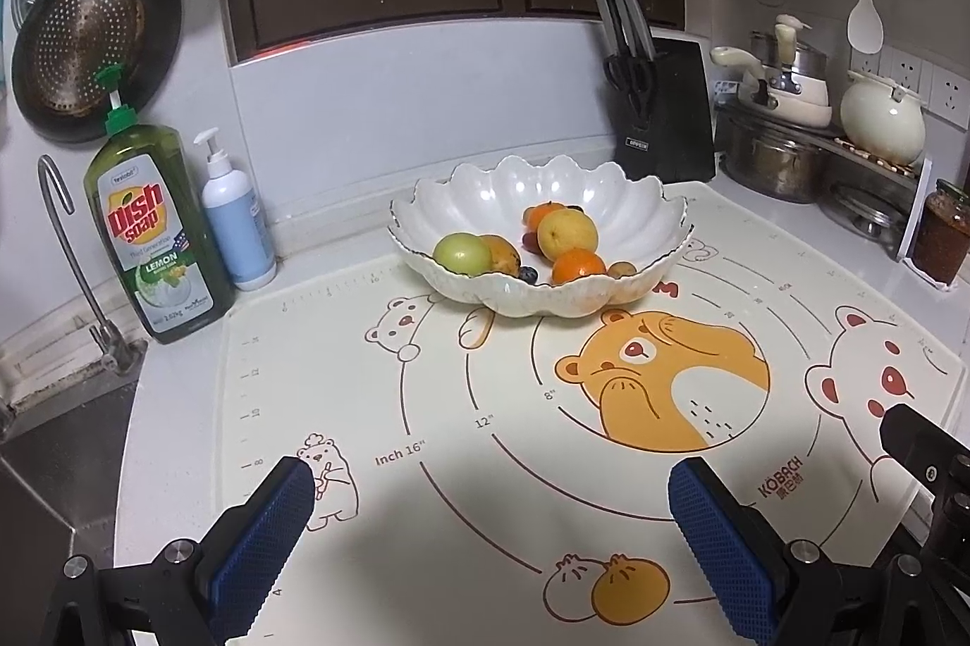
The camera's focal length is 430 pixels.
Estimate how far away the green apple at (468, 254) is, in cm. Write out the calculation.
True size ≈ 4.5 cm
Edge pixels: (435, 247), (492, 260)
Size in the image = √((492 − 435)² + (260 − 247)²) = 58 px
Depth = focal length × true size ÷ size in the image = 430 × 4.5 ÷ 58 = 33.4 cm
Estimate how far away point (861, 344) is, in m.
0.307
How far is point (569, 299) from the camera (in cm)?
30.3
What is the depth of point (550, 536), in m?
0.217
